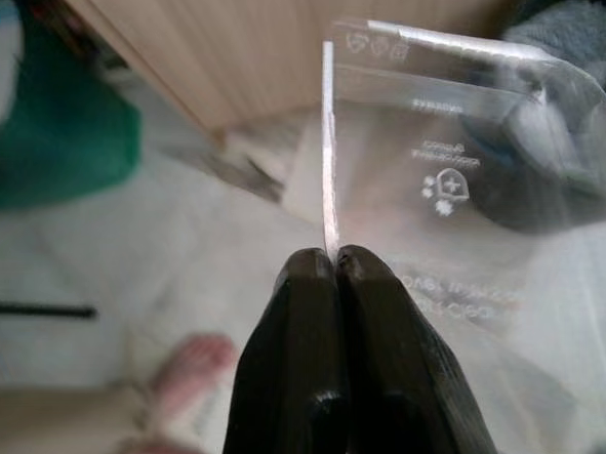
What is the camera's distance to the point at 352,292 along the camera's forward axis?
0.238 ft

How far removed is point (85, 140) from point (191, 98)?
266mm

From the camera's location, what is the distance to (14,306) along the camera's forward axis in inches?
29.02

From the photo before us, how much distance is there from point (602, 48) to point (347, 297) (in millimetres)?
674

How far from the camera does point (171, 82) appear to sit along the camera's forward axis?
0.607 m

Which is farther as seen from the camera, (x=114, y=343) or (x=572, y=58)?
(x=114, y=343)

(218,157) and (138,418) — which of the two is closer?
(138,418)

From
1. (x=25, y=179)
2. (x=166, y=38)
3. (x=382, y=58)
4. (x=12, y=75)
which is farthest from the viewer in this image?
(x=25, y=179)

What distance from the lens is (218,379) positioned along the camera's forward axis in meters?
0.716

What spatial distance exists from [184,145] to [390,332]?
2.897 feet

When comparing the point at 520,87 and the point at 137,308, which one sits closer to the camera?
the point at 520,87

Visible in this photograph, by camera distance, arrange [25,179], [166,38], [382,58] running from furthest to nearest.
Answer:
[25,179]
[166,38]
[382,58]

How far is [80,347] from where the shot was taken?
0.831 meters

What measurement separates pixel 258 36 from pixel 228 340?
0.504 metres

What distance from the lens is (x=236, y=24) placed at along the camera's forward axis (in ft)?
1.700

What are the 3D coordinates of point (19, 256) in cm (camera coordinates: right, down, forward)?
(-61.0, 6.4, 88.9)

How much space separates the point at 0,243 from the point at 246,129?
59.6cm

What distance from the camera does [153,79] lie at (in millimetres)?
582

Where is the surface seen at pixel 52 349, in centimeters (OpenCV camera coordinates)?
(-51.0, 25.1, 83.8)

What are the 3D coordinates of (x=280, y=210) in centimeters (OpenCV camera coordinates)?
(-4.3, -3.2, 80.2)

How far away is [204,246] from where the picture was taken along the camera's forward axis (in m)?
0.824

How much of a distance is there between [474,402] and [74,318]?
91.2 centimetres

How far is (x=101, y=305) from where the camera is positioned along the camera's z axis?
2.757 feet
